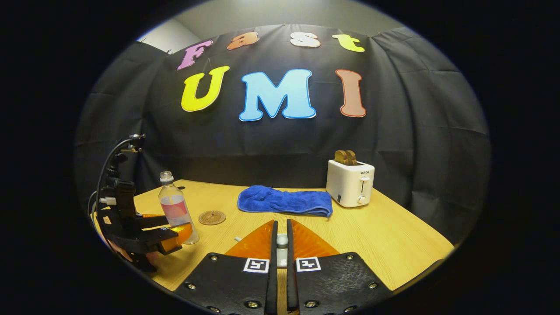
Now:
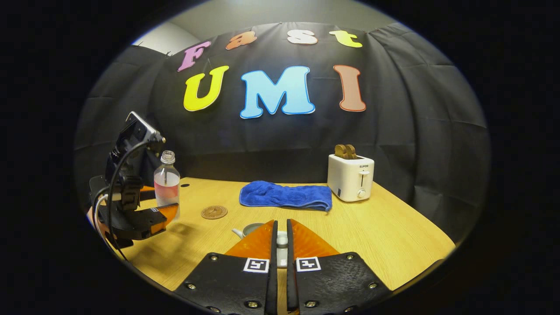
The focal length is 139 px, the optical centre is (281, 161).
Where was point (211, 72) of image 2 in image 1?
[211, 72]
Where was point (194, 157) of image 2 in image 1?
[190, 160]
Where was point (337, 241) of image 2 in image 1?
[340, 245]
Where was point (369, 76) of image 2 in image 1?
[370, 81]
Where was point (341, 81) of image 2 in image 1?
[342, 85]
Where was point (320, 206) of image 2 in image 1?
[320, 212]
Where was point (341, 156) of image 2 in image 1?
[341, 162]
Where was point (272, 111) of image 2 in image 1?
[272, 114]
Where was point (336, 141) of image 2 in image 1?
[336, 146]
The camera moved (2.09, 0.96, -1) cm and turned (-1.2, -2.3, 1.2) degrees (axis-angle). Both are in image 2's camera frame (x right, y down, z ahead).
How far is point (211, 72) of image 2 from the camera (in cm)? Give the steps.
Same point in image 1: (211, 72)
Lens distortion: too large to triangulate
Depth by eye: about 59.3 cm
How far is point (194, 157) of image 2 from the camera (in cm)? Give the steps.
Same point in image 1: (190, 160)
Lens distortion: too large to triangulate
Depth by eye: about 70.5 cm
